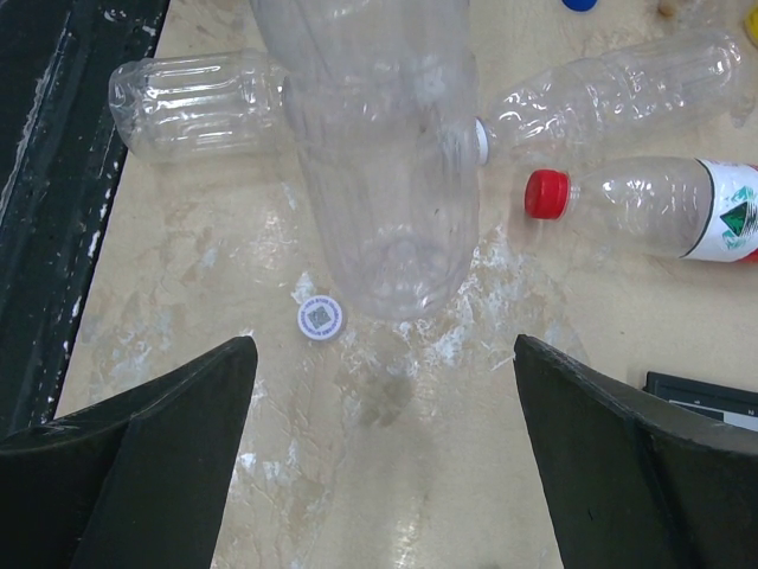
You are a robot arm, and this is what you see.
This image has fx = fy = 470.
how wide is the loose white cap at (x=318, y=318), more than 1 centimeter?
yep
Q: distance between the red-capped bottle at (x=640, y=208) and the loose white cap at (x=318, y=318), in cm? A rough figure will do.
That's roughly 21 centimeters.
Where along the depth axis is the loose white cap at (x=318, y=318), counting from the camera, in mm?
Close to 296 millimeters.
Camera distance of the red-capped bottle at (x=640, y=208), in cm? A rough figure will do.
The depth is 29 centimeters.
